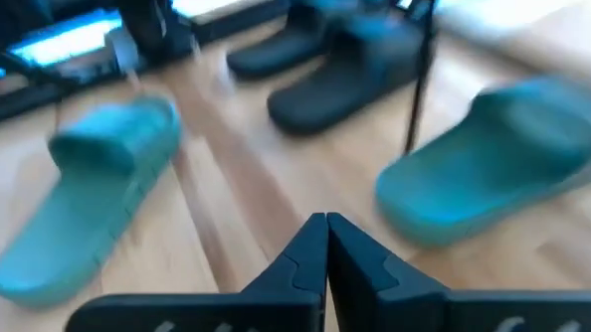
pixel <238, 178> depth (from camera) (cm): 33.5
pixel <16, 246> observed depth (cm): 28.3
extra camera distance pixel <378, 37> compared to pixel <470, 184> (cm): 12.6
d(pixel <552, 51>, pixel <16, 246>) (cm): 62.1
